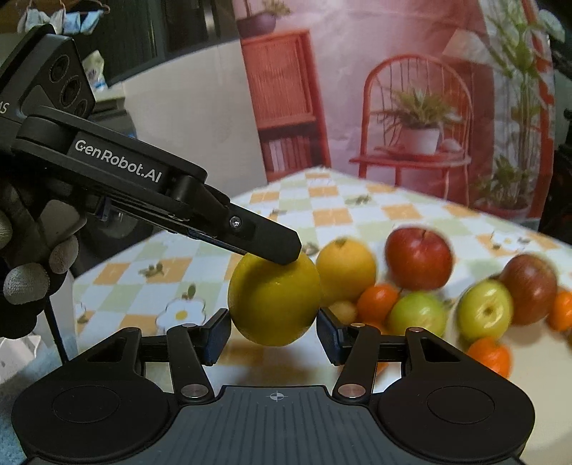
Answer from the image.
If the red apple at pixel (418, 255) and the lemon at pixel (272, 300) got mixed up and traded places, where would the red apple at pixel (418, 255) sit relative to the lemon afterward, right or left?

left

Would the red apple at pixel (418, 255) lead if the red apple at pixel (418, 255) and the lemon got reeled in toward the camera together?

no

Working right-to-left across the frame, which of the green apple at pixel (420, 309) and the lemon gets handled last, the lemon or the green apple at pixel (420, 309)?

the lemon

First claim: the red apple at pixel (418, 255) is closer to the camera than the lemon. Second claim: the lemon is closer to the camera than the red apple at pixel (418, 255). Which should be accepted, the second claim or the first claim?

the second claim

